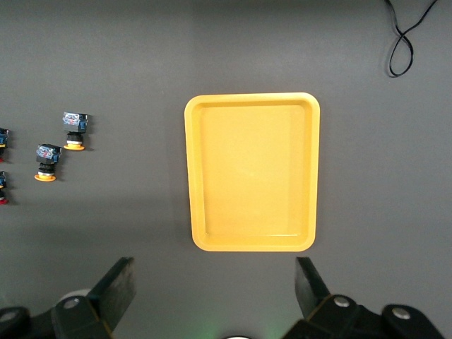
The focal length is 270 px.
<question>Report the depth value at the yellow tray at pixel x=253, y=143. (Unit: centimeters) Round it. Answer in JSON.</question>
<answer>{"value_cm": 58}</answer>
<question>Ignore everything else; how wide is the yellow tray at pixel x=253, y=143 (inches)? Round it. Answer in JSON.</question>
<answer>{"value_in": 10}</answer>
